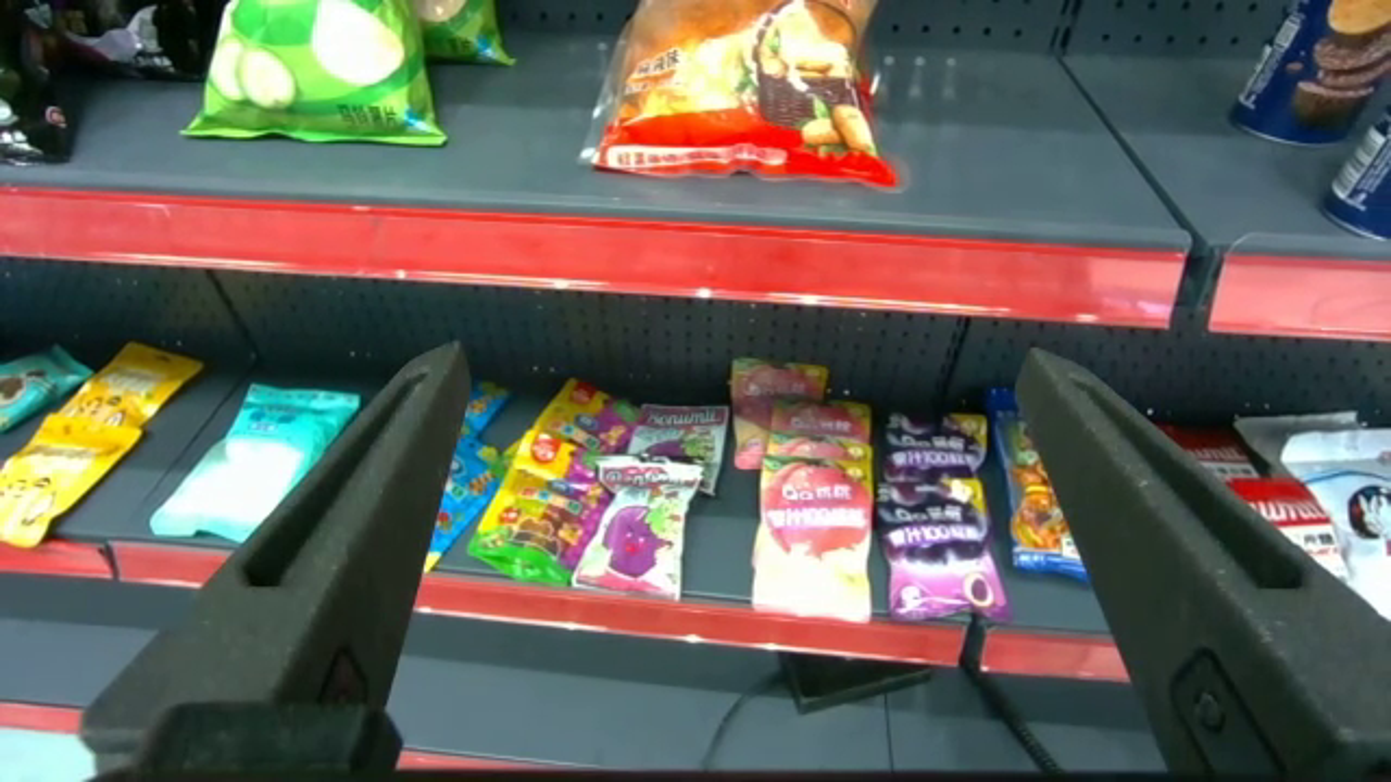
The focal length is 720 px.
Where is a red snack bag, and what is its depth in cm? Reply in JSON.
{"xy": [735, 90], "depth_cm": 40.8}
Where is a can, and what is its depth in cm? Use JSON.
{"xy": [1326, 61], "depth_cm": 43.9}
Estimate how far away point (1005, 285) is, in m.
0.385
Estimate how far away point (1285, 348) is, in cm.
76.4
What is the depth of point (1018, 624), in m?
0.664
